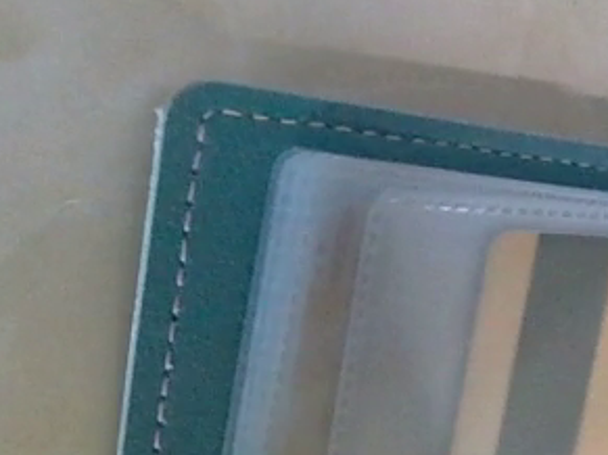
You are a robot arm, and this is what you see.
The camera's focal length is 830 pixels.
What depth would a depth sensor at the camera report for the surface at (602, 130)?
A) 114 mm
B) 56 mm
Answer: A
What depth would a depth sensor at the camera report for the surface at (464, 120)?
A) 103 mm
B) 190 mm
Answer: A
What depth would a depth sensor at the camera report for the surface at (372, 255)?
A) 194 mm
B) 90 mm
C) 19 mm
D) 42 mm
Answer: B
What depth would a depth sensor at the camera report for the surface at (563, 220)?
A) 100 mm
B) 212 mm
Answer: A
What depth would a depth sensor at the camera report for the surface at (159, 380)?
A) 89 mm
B) 43 mm
Answer: A
What depth would a depth sensor at the camera report for the surface at (186, 76)?
A) 145 mm
B) 88 mm
Answer: B
Estimate, in the real 3D scene, the distance from the surface at (602, 130) to the surface at (489, 401).
A) 43 mm
B) 8 mm
C) 25 mm
D) 14 mm
Answer: A
Say the depth of the surface at (489, 401).
A) 150 mm
B) 66 mm
C) 100 mm
D) 44 mm
Answer: C
